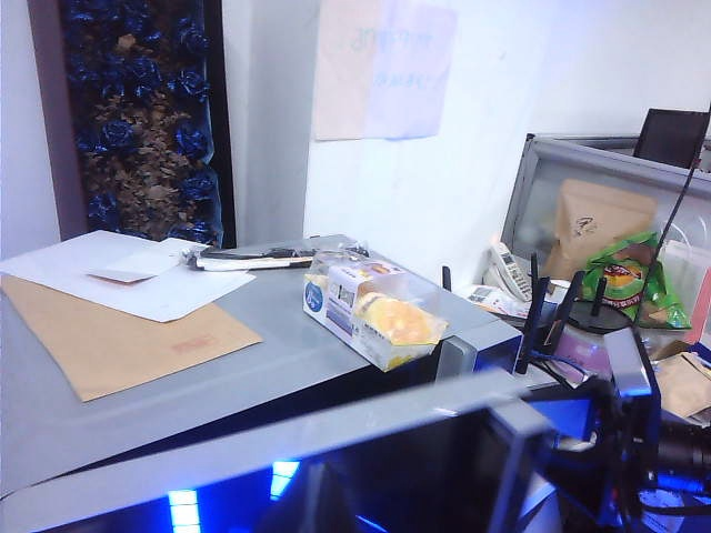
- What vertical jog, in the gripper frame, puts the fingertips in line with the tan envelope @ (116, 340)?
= 17.0 cm down
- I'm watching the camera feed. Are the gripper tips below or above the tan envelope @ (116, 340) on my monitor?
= Below
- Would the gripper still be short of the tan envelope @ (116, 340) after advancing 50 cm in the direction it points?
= No
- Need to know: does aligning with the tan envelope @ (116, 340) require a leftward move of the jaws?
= Yes
